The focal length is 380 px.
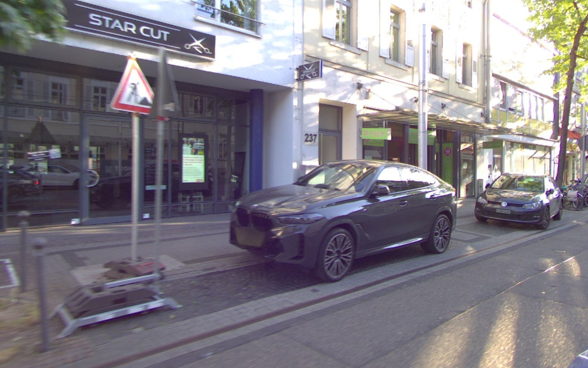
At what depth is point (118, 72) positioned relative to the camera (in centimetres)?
906

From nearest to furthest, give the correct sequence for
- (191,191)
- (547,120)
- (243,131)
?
1. (191,191)
2. (243,131)
3. (547,120)

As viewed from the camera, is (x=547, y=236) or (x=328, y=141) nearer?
(x=547, y=236)

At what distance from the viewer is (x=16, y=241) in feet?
22.2

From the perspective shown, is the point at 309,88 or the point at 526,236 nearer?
the point at 526,236

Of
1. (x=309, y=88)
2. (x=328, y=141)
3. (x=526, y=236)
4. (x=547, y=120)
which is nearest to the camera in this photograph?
(x=526, y=236)

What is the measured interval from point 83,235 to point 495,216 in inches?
407

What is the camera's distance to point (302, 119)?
11.2 meters

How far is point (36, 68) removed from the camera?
791 centimetres

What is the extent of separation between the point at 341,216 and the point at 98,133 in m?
13.1

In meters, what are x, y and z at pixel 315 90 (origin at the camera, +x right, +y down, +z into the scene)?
(0.66, -2.72, 11.47)

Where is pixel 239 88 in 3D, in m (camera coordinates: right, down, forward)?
(-1.64, -2.76, 11.30)

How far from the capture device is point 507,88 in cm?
2167

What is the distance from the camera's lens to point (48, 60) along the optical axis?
8091 millimetres

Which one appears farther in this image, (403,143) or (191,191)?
(403,143)

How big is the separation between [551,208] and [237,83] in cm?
943

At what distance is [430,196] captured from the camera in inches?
276

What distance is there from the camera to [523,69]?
2318cm

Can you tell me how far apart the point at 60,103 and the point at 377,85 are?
981 centimetres

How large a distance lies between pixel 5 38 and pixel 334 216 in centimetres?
410

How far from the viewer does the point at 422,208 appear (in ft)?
22.3

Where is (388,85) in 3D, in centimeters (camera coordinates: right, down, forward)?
(347, -348, 1391)

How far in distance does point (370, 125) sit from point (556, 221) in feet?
21.5
